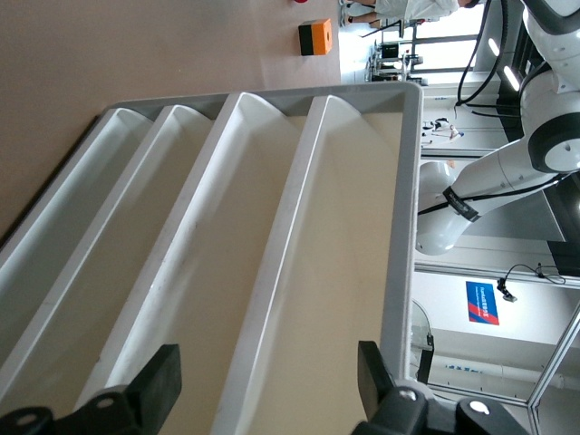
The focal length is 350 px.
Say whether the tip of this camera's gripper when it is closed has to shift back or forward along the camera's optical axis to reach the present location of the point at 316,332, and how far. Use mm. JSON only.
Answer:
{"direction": "forward", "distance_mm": 31}

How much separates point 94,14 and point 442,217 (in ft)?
2.308

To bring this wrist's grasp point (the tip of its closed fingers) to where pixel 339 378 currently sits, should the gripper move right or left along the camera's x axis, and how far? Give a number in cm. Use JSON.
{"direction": "right", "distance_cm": 3.6}

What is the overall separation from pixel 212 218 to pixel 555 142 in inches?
21.60

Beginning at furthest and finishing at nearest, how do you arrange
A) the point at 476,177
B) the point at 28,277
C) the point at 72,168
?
the point at 476,177 → the point at 72,168 → the point at 28,277

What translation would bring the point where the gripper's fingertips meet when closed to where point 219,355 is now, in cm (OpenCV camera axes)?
(-3.2, 1.5, 3.8)

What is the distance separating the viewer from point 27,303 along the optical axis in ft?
0.821

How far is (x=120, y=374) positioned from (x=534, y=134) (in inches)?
25.32

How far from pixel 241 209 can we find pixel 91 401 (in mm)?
157

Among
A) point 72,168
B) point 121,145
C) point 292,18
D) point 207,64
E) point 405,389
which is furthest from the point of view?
point 292,18

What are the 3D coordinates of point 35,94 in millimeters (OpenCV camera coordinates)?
(-200, -99, 271)

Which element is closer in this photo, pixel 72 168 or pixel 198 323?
pixel 198 323

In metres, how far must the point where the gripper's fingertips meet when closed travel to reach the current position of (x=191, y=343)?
0.057

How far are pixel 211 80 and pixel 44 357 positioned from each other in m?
0.414

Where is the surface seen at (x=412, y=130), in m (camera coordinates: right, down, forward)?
(0.076, -0.057, 0.222)

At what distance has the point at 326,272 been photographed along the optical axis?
0.211 metres

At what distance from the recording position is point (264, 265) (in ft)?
0.597

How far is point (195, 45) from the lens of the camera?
1.508 feet

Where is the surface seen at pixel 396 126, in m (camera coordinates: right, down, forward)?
(0.074, -0.068, 0.250)

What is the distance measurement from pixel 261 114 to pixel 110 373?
0.197 metres

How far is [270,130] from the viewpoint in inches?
10.77

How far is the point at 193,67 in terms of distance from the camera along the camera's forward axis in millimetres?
461

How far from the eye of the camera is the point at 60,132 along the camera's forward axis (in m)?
0.292

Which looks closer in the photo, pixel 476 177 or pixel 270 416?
pixel 270 416

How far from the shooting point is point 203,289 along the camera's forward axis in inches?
8.34

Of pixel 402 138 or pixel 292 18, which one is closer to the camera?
pixel 402 138

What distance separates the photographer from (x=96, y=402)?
107 millimetres
